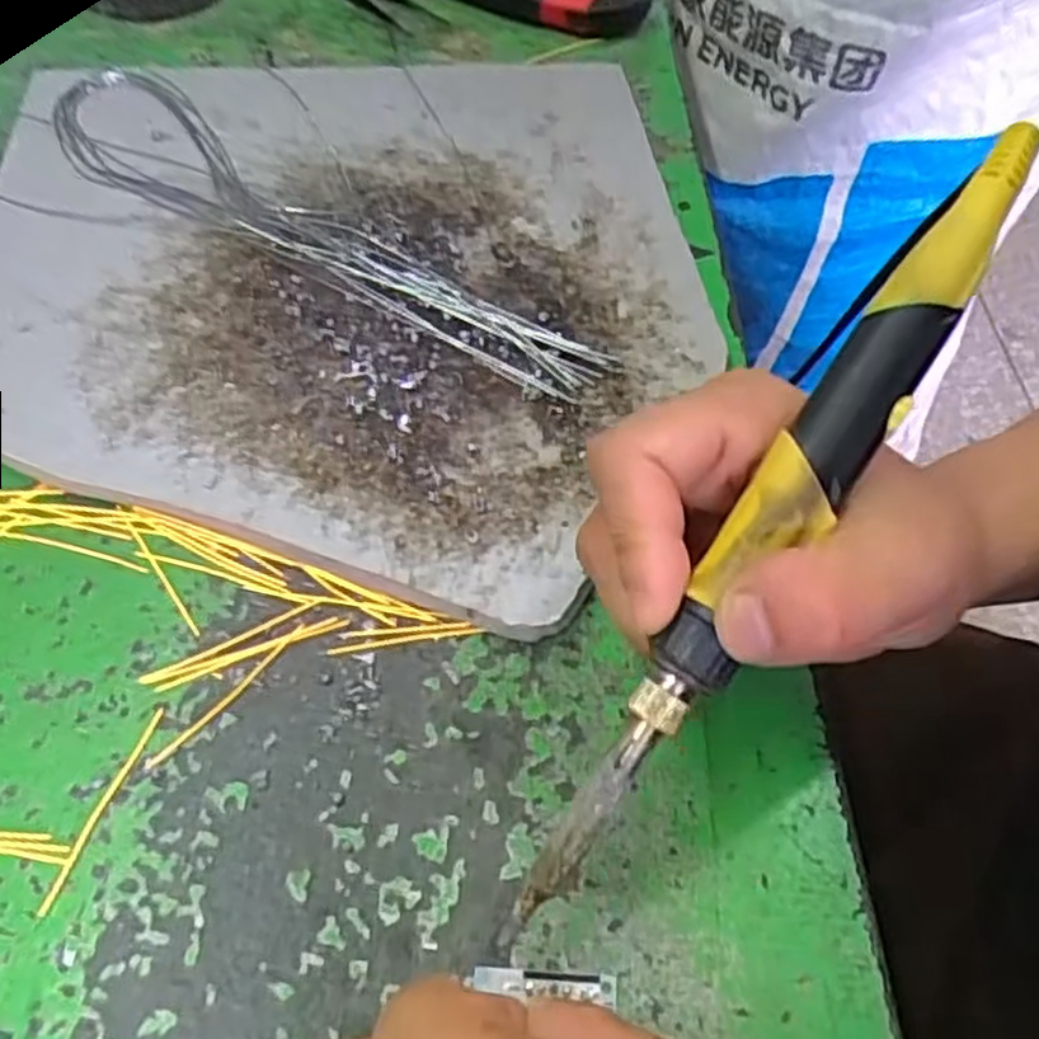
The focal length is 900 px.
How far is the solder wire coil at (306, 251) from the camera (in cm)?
33.2
